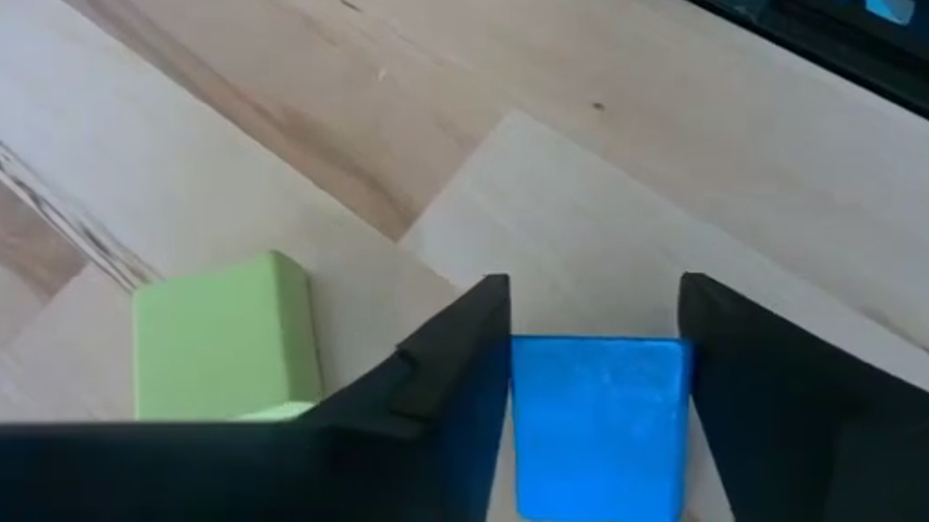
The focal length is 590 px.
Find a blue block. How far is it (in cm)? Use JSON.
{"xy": [595, 418], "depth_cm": 9.3}
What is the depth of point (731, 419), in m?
0.083
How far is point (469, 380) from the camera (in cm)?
6.9
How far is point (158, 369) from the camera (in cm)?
10.9
